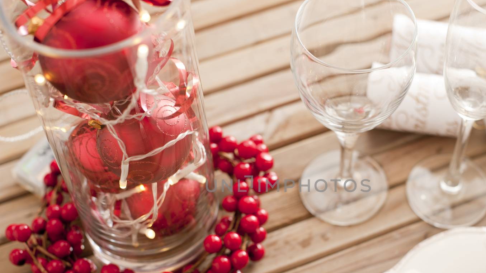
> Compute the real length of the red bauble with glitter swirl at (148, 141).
about 0.06 meters
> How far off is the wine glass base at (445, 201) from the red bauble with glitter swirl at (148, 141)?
about 0.25 meters
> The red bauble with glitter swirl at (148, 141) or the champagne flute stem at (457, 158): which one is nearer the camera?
the red bauble with glitter swirl
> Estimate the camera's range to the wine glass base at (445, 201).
about 0.66 meters
